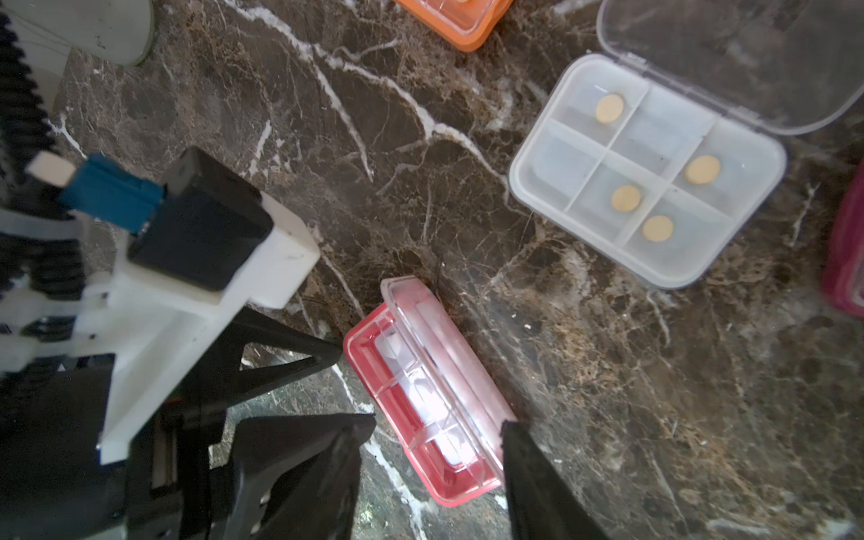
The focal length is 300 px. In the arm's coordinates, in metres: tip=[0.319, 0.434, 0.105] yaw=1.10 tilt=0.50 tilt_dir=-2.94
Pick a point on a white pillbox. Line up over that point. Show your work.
White pillbox: at (650, 168)
Where the gripper would land: (481, 347)
Error right in the picture ≈ 0.074 m
Error up in the picture ≈ 0.088 m
Picture right, in the arm's axes = (cos(yaw), sin(yaw)) = (cos(1.10), sin(1.10)) = (0.454, 0.891)
Picture up, in the arm's axes = (-sin(yaw), cos(yaw)) = (-0.891, 0.454)
Move = error right × picture right + error up × picture up = 0.074 × (0.454, 0.891) + 0.088 × (-0.891, 0.454) = (-0.045, 0.106) m
New position = tip + move = (0.319, 0.434) + (-0.045, 0.106) = (0.274, 0.540) m
Length of the move = √((-0.045)² + 0.106²) = 0.115 m
Lined up to begin with (within 0.02 m)? 0.115 ≥ 0.02, so no
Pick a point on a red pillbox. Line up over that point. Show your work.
Red pillbox: at (421, 388)
Where the gripper would land: (481, 347)
Error right in the picture ≈ -0.038 m
Error up in the picture ≈ -0.029 m
Picture right, in the arm's axes = (cos(yaw), sin(yaw)) = (cos(1.10), sin(1.10)) = (0.454, 0.891)
Picture up, in the arm's axes = (-sin(yaw), cos(yaw)) = (-0.891, 0.454)
Move = error right × picture right + error up × picture up = -0.038 × (0.454, 0.891) + (-0.029) × (-0.891, 0.454) = (0.009, -0.047) m
New position = tip + move = (0.319, 0.434) + (0.009, -0.047) = (0.328, 0.387) m
Length of the move = √(0.009² + (-0.047)²) = 0.048 m
Lined up to begin with (within 0.02 m)? 0.048 ≥ 0.02, so no
